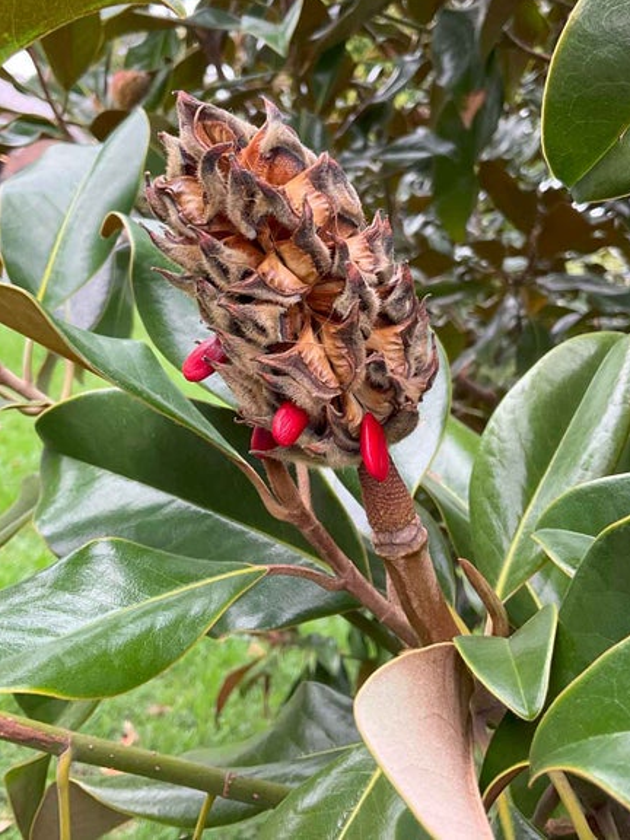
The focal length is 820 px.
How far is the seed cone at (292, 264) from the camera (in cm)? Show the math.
Endpoints: (217, 106), (374, 477)
Actual span ≈ 8.1 cm
Span in the image = √((374 - 217)² + (477 - 106)²) = 403 px
Depth = focal length · actual span / span in the image = 820 · 8.1 / 403 = 16.5 cm
